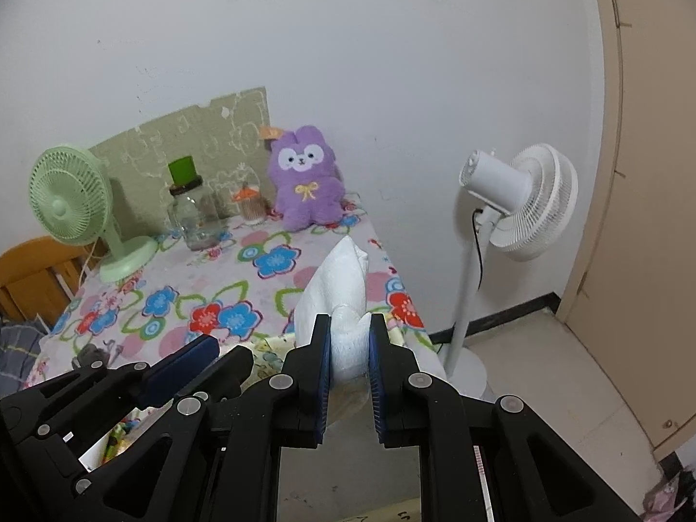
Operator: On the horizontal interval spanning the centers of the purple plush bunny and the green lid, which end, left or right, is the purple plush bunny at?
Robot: right
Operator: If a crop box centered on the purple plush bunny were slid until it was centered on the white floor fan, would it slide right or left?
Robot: right
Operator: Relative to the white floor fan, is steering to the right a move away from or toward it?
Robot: toward
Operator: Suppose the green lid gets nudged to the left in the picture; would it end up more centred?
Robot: no
